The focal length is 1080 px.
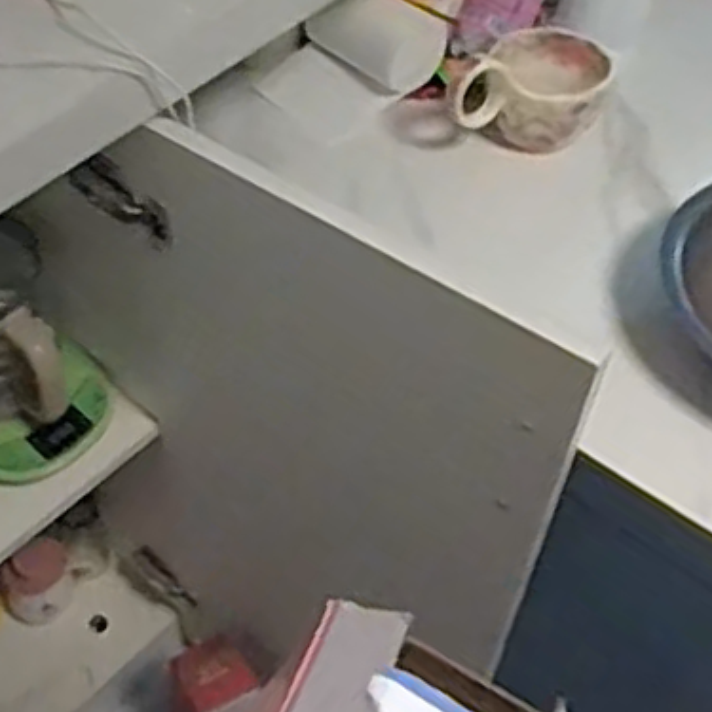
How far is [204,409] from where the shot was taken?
1.24 metres

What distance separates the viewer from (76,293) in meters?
1.11

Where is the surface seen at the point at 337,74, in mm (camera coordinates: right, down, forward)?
(-23, -292, 1125)

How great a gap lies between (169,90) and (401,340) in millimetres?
491

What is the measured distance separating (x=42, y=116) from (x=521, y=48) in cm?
54.7

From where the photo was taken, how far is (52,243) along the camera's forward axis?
3.431ft

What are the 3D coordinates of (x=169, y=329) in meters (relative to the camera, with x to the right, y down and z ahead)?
(-0.206, -0.030, 1.172)

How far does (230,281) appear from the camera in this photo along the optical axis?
115.3cm

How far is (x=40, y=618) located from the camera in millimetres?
1484

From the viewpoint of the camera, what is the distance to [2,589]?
148.5cm

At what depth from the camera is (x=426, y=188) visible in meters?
1.08

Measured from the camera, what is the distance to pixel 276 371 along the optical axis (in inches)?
48.29

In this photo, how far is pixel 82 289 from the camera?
110.5 centimetres

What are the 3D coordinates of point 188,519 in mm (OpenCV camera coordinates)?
(-204, 196, 1296)
